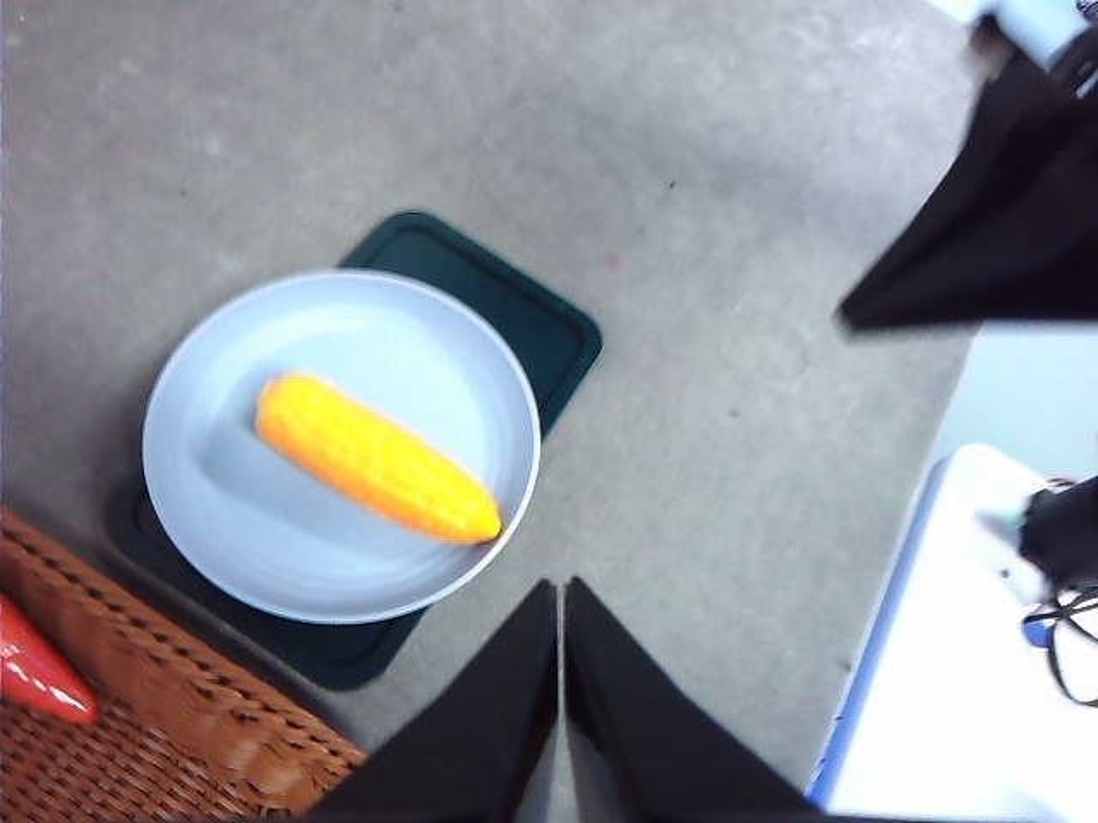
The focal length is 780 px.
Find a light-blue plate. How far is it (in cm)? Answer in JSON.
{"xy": [292, 547], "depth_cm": 40.9}
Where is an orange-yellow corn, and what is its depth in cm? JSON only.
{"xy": [337, 438], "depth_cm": 39.1}
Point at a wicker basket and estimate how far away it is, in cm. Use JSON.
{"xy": [193, 738], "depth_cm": 34.6}
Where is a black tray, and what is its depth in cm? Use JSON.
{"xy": [551, 335], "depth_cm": 49.9}
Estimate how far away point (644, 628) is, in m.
0.434
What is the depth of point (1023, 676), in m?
0.473
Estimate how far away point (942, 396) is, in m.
0.550
